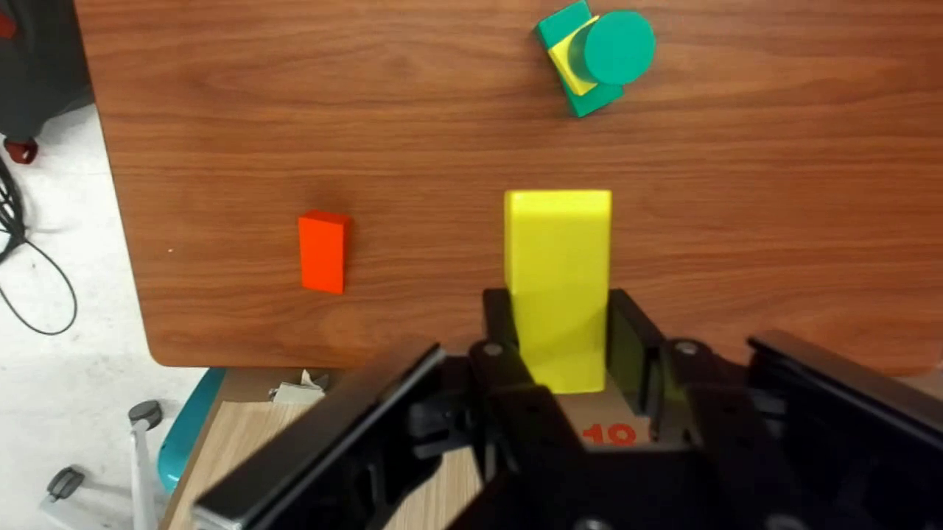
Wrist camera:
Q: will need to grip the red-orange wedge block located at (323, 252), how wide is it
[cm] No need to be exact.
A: 3 cm
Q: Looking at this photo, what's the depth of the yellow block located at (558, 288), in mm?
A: 161 mm
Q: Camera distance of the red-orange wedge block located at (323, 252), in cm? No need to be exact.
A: 37 cm
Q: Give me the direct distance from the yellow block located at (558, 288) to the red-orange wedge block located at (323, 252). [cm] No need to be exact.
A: 24 cm
